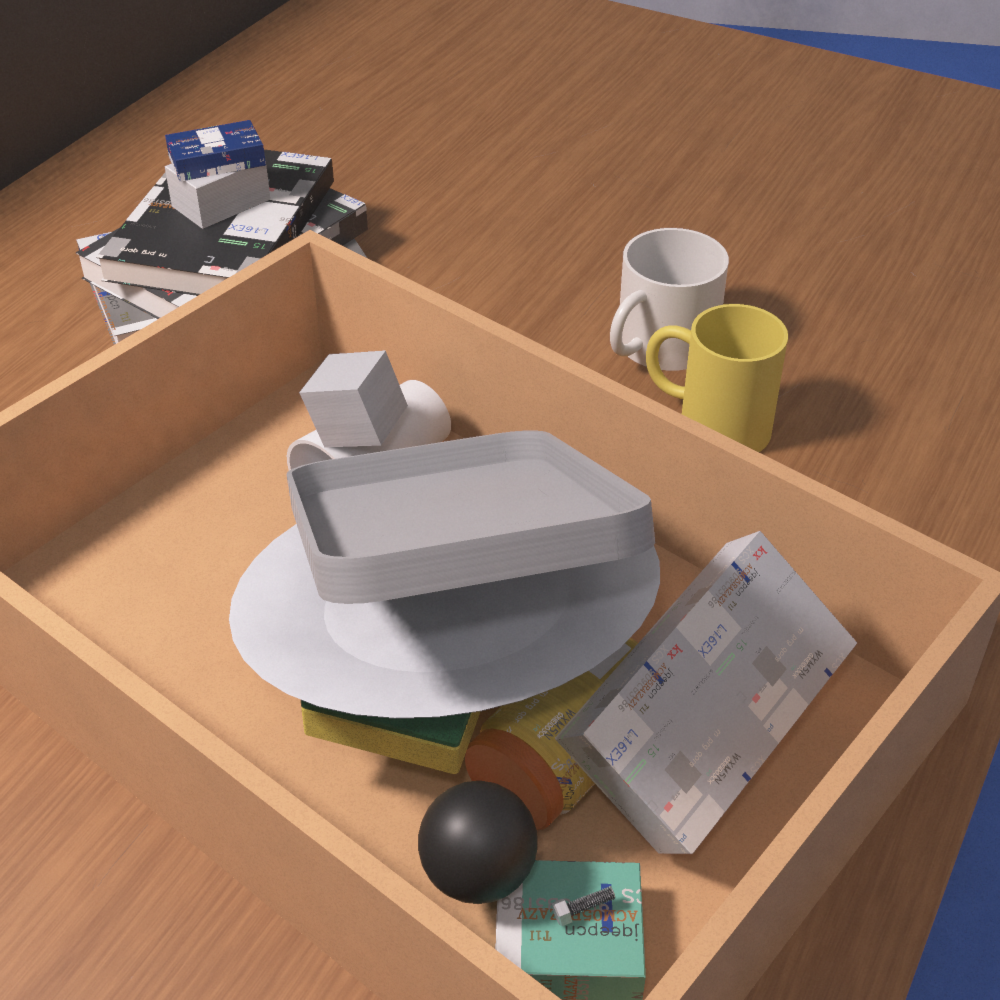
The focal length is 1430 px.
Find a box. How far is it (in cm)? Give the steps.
Position in the image: (218, 194)
Opposite edges: (170, 196), (269, 197)
Size in the image = sqrt((269 - 170)^2 + (197 - 196)^2) = 99 px
Real size ≈ 8.4 cm
Depth = focal length * real size / size in the image = 1430 * 8.4 / 99 = 121.3 cm
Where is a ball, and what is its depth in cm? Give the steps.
Position in the image: (477, 842)
Opposite edges: (478, 781), (478, 903)
Size in the image = 903 - 781 = 122 px
Real size ≈ 6.5 cm
Depth = focal length * real size / size in the image = 1430 * 6.5 / 122 = 76.2 cm
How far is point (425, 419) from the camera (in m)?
1.063
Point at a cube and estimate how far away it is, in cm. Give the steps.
Position in the image: (354, 399)
Opposite edges: (311, 417), (397, 382)
Size in the image = sqrt((397 - 311)^2 + (417 - 382)^2) = 93 px
Real size ≈ 6.5 cm
Depth = focal length * real size / size in the image = 1430 * 6.5 / 93 = 99.9 cm
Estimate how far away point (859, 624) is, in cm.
95.2
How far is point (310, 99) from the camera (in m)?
1.548
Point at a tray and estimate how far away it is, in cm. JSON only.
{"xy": [459, 508], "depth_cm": 86.8}
